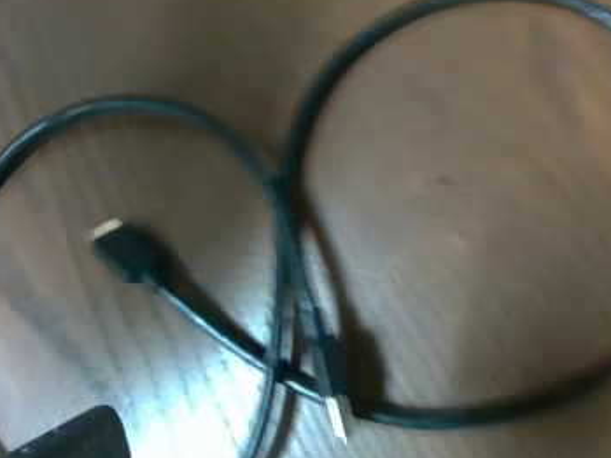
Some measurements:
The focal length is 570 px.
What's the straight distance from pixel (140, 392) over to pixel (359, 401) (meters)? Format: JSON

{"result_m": 0.079}

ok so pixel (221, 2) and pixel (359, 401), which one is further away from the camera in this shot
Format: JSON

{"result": "pixel (221, 2)"}

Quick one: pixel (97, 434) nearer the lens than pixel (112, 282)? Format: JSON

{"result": true}

